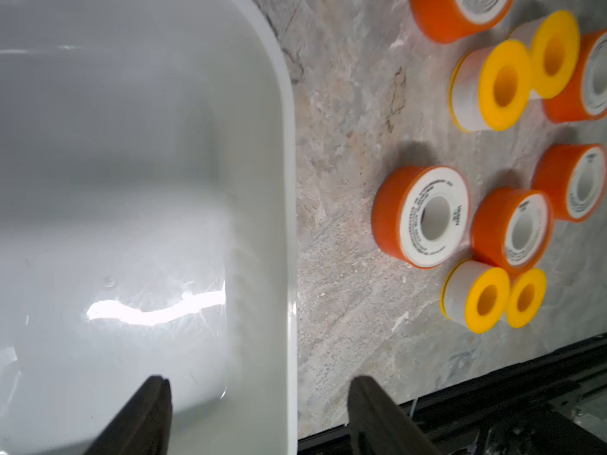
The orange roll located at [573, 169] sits 13.3 in from the gripper's fingertips.
